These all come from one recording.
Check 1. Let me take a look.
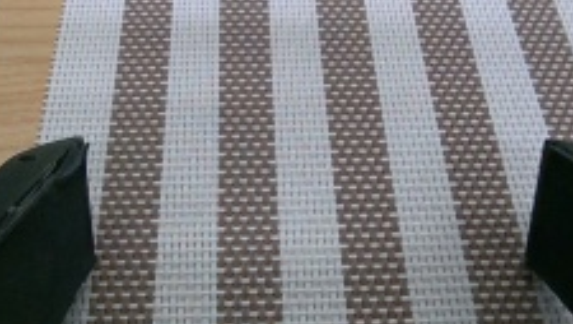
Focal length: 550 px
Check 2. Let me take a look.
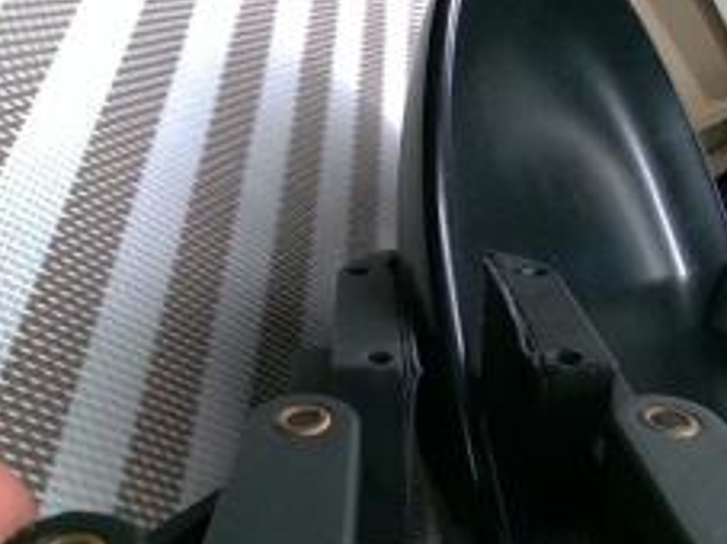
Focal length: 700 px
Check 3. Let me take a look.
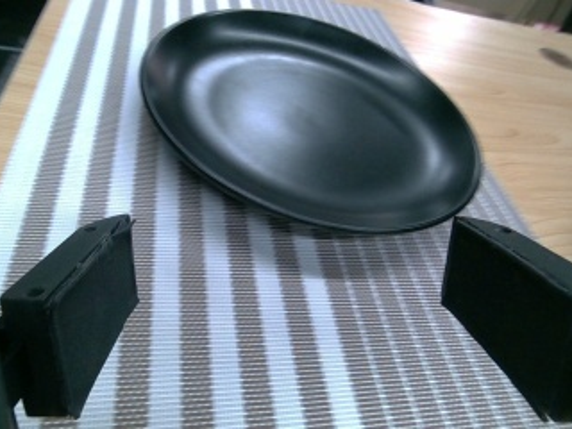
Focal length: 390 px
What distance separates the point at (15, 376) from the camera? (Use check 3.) Roughly 0.06 m
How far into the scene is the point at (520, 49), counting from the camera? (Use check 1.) Roughly 0.12 m
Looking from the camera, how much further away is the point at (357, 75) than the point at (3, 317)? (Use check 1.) Roughly 0.06 m
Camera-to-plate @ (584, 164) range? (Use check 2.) Roughly 0.21 m
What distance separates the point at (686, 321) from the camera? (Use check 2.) Roughly 0.23 m
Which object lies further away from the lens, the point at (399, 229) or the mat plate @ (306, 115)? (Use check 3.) The mat plate @ (306, 115)
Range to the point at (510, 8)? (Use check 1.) Roughly 0.13 m
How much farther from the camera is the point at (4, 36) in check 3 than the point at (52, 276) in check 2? 1.07 m
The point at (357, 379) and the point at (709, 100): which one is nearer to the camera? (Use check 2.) The point at (357, 379)
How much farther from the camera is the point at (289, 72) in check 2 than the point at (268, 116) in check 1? 0.07 m
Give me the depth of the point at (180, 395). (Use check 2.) Roughly 0.12 m
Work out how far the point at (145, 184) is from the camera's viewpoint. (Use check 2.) Roughly 0.14 m
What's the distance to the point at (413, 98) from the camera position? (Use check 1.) Roughly 0.12 m
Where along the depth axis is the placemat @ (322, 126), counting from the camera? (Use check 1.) Roughly 0.11 m
